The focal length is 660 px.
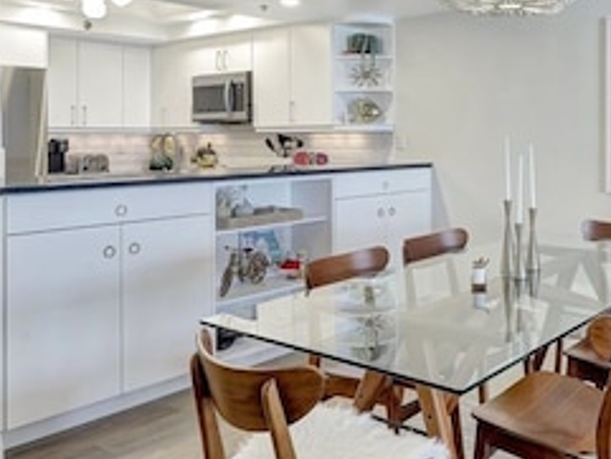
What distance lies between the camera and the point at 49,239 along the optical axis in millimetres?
3086

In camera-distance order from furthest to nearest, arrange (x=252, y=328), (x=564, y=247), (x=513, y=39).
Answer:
(x=513, y=39) > (x=564, y=247) > (x=252, y=328)

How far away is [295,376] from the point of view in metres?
1.35

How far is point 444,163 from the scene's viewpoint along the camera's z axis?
180 inches

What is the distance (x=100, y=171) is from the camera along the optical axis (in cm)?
655

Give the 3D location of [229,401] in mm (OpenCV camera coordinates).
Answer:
(-128, 335, 1430)

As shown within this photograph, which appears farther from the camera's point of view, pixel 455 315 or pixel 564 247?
pixel 564 247

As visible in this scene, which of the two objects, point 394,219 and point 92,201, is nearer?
point 92,201

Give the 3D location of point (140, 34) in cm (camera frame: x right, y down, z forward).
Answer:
(-138, -178, 627)

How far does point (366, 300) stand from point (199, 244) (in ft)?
4.89

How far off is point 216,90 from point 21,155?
231 cm

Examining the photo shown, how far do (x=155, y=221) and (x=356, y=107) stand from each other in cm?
218

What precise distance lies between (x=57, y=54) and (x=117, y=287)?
3.52 m

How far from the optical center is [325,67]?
4.99 metres

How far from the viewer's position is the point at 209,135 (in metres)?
6.58

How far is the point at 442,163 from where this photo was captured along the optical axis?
460 centimetres

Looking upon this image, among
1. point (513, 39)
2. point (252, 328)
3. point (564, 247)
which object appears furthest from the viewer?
point (513, 39)

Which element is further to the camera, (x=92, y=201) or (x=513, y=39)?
(x=513, y=39)

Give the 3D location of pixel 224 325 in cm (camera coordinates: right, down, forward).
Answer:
(-18, 24, 186)

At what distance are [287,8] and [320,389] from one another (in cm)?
390

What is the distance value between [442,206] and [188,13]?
9.19 feet

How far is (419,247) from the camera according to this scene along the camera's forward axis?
2.95m

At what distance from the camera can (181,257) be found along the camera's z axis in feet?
11.5
